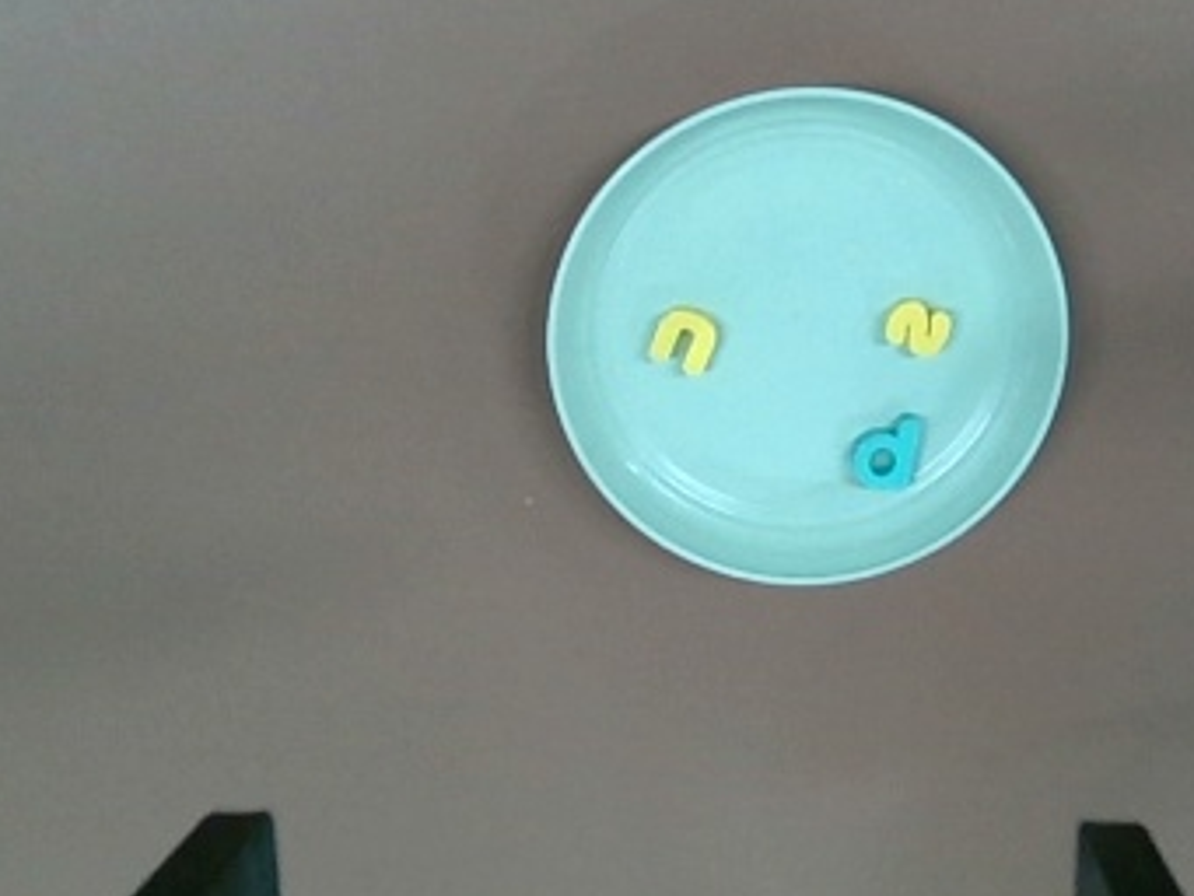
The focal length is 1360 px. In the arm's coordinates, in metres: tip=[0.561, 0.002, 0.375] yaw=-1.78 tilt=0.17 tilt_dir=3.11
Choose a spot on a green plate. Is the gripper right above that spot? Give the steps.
Green plate: pixel (649, 460)
Going straight down, the gripper lands at: (710, 241)
Error right in the picture ≈ -0.026 m
Error up in the picture ≈ -0.088 m
Picture right, in the arm's axes = (cos(yaw), sin(yaw)) = (cos(-1.78), sin(-1.78)) = (-0.208, -0.978)
Picture up, in the arm's axes = (-sin(yaw), cos(yaw)) = (0.978, -0.208)
Move = error right × picture right + error up × picture up = -0.026 × (-0.208, -0.978) + (-0.088) × (0.978, -0.208) = (-0.081, 0.044) m
Goal = tip + move = (0.561, 0.002) + (-0.081, 0.044) = (0.480, 0.046) m
Length of the move = √((-0.081)² + 0.044²) = 0.092 m
Lined up (within 0.02 m)? 0.092 ≥ 0.02, so no
